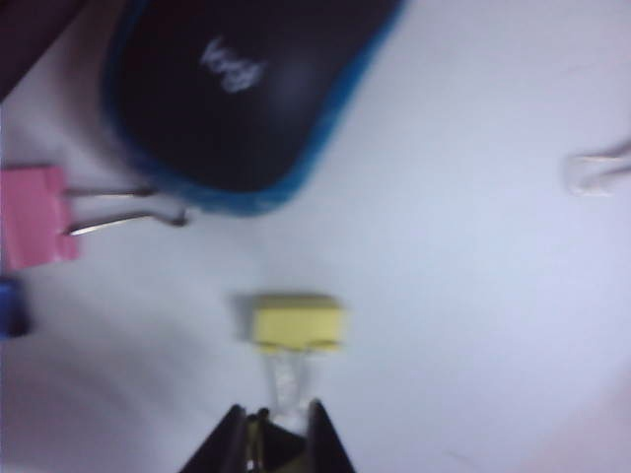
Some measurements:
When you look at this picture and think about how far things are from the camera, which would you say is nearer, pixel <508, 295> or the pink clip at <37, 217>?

pink clip at <37, 217>

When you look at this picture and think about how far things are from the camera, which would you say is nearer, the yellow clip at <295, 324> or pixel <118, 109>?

pixel <118, 109>

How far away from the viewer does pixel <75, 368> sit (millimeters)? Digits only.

126

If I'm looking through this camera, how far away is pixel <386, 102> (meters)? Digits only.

0.132

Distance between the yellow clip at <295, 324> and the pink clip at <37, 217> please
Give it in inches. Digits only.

2.9

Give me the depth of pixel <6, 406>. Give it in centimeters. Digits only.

12.4

